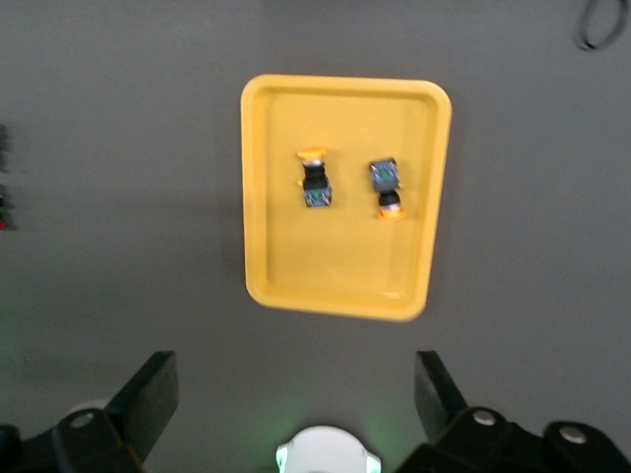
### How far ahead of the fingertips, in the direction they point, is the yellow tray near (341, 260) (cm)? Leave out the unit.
44.4

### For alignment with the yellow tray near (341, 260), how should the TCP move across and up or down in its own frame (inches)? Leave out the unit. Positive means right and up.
(2.1, -1.9)

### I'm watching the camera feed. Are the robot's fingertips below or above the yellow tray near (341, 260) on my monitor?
below

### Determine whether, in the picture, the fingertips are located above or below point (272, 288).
below

